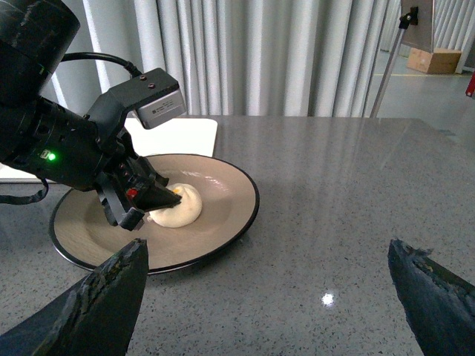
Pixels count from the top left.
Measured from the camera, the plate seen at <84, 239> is 0.284 m away.
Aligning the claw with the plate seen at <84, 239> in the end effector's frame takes 0.156 m to the left and 0.121 m down.
